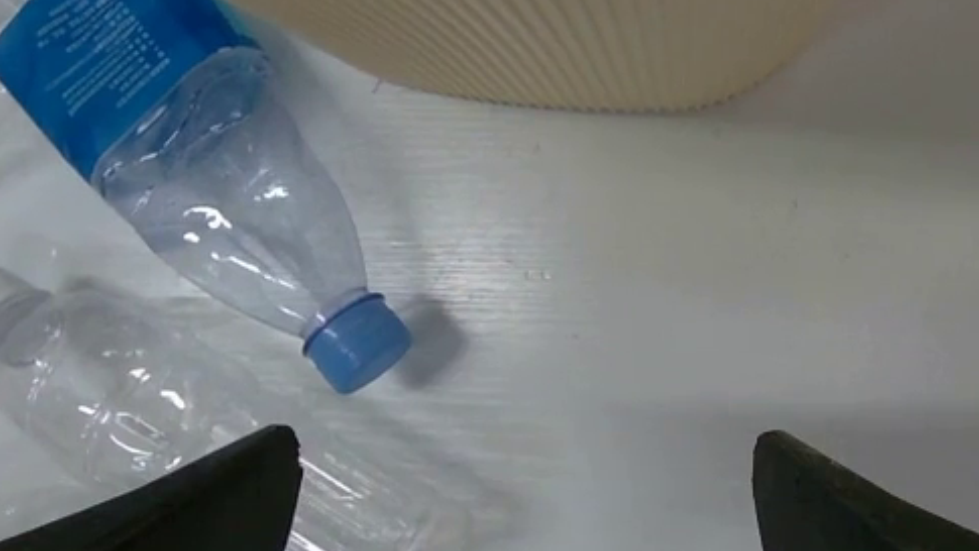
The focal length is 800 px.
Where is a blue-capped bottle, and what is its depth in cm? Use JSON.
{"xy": [124, 59], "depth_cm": 26.7}
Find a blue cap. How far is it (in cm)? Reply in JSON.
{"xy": [362, 340], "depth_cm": 26.1}
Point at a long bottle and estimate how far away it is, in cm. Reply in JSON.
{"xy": [124, 396], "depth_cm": 31.3}
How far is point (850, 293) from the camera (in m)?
0.27
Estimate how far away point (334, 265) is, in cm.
26.6
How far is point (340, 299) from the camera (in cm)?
26.5
